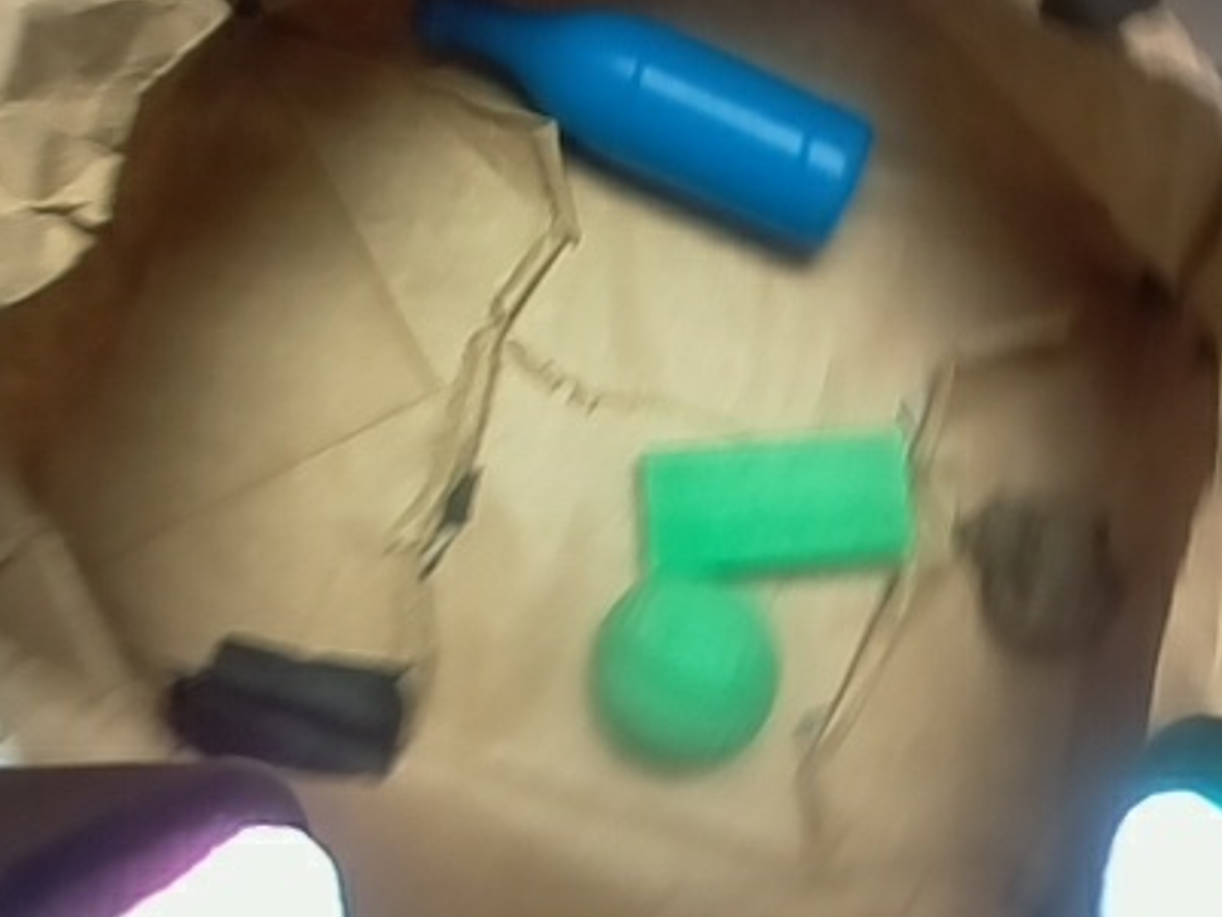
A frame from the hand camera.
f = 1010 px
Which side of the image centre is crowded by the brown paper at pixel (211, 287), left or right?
left
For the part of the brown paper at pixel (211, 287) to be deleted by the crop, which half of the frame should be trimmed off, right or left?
left
